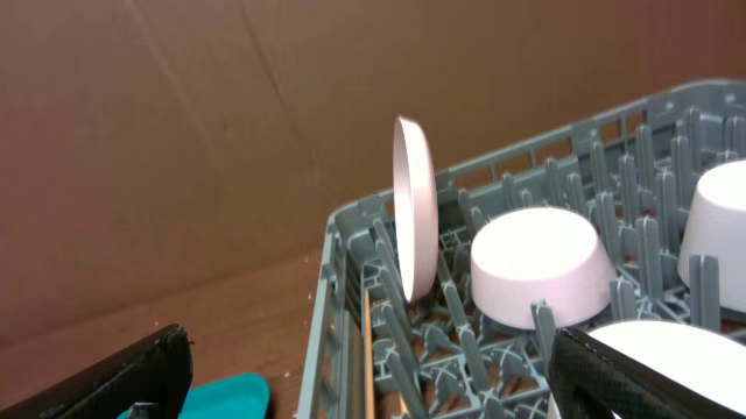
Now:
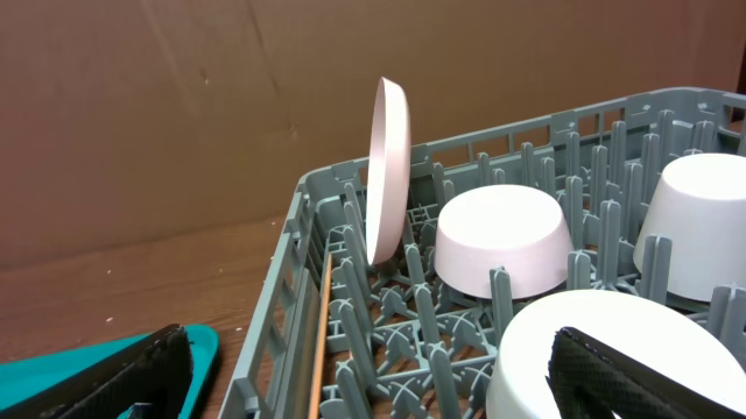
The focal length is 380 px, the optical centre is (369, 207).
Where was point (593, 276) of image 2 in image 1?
[638, 293]
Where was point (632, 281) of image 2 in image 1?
[680, 295]
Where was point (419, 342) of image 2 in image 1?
[467, 378]
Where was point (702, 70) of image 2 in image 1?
[724, 58]
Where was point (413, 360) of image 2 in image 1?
[463, 397]
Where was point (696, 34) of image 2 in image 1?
[712, 23]
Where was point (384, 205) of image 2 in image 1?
[416, 241]
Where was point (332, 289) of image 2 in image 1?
[373, 327]
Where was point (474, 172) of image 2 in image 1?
[500, 193]
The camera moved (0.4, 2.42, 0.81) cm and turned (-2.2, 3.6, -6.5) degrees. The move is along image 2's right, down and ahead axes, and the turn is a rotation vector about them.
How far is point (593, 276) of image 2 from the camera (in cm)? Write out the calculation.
Same point in image 1: (638, 293)
Lens distortion: small
With the camera's turn undone = (638, 293) rotated by (2.2, -3.6, 6.5) degrees = (592, 302)
Shift in y = 302 − 276 = 26 px
Pixels from centre = 302 − 207 = 95 px
Depth = (focal length × move down − pixels from centre × move ahead) ÷ shift = (380 × 2.42 − 95 × 0.81) ÷ 26 = (919.6 − 76.95) ÷ 26 = 842.65 ÷ 26 = 32.4 cm
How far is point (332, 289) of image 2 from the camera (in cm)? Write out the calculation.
Same point in image 1: (373, 327)
Lens distortion: small
With the camera's turn undone = (373, 327) rotated by (2.2, -3.6, 6.5) degrees = (337, 310)
Shift in y = 310 − 289 = 21 px
Pixels from centre = 310 − 207 = 103 px
Depth = (focal length × move down − pixels from centre × move ahead) ÷ shift = (380 × 2.42 − 103 × 0.81) ÷ 21 = (919.6 − 83.43) ÷ 21 = 836.17 ÷ 21 = 39.8 cm
